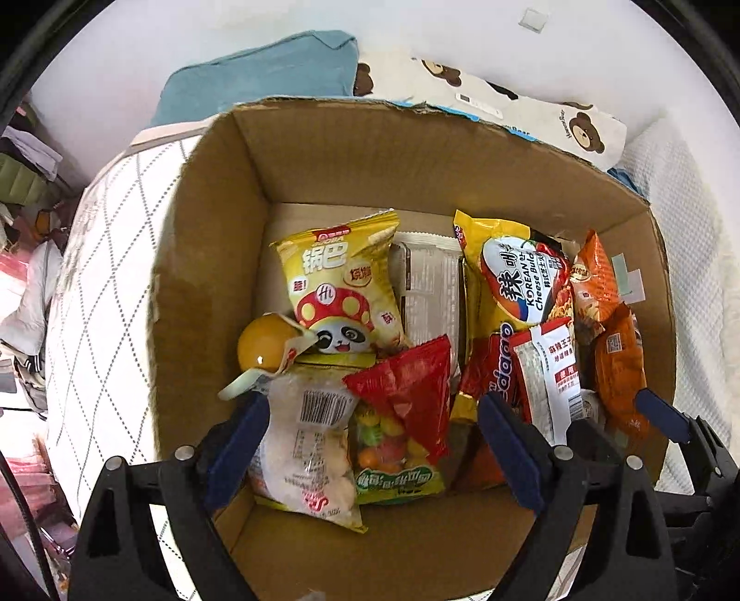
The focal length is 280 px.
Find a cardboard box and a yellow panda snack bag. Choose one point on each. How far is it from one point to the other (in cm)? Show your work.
Cardboard box: pixel (273, 169), depth ≈ 17.1 cm
Yellow panda snack bag: pixel (340, 293), depth ≈ 15.7 cm
Difference in the image plane ≈ 10.2 cm
Depth difference = 17.1 − 15.7 = 1.4 cm
Straight-line distance = √(difference in the image plane² + depth difference²) = √(10.2² + 1.4²) = 10.3 cm
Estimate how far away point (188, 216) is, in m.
0.110
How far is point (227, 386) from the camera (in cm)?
14.1
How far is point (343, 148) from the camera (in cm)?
15.4
